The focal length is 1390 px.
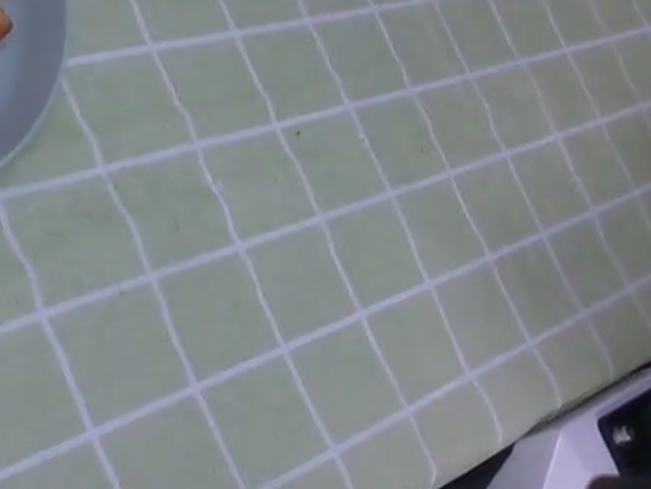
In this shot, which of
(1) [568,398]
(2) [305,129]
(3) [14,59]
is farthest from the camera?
(1) [568,398]

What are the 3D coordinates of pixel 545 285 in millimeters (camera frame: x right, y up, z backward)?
(94, -18, -628)

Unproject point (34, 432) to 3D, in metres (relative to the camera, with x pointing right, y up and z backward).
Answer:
(-0.083, -0.054, -0.395)

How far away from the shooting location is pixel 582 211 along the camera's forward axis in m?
0.676

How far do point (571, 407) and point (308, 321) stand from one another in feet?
0.548

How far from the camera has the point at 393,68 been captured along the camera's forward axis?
602 mm

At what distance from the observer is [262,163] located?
51.5 centimetres

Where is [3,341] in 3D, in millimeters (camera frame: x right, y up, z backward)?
(-93, -28, -397)

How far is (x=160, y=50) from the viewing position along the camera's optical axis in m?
0.495

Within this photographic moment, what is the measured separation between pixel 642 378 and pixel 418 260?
0.505ft

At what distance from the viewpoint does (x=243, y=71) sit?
0.526 metres

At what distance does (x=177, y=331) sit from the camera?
17.77 inches

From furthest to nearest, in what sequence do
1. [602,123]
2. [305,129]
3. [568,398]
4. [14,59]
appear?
1. [602,123]
2. [568,398]
3. [305,129]
4. [14,59]

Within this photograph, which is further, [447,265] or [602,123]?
[602,123]

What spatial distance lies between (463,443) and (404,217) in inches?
3.63

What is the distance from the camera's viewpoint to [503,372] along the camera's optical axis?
0.582 metres

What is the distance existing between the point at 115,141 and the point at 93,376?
0.086m

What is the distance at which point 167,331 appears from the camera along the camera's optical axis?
44.8 centimetres

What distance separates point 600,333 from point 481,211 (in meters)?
0.085

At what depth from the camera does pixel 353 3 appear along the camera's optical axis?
23.48 inches

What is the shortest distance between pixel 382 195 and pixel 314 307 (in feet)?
0.243
